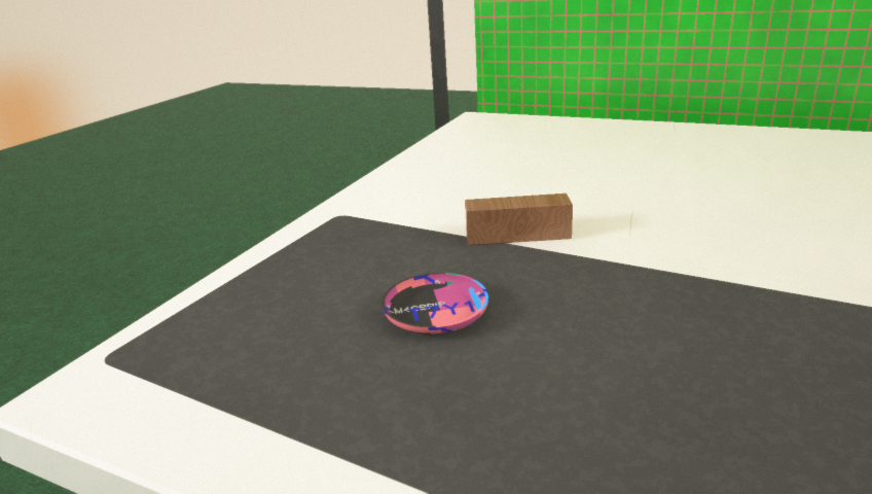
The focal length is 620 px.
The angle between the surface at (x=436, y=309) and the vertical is 90°.
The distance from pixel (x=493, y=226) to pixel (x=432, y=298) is 3 in.
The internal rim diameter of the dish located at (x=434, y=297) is 2 in.
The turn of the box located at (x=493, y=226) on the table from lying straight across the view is 1°.
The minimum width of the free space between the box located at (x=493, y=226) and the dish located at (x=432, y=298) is 2 in.
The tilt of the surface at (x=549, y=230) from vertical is 0°.
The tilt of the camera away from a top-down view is 64°.
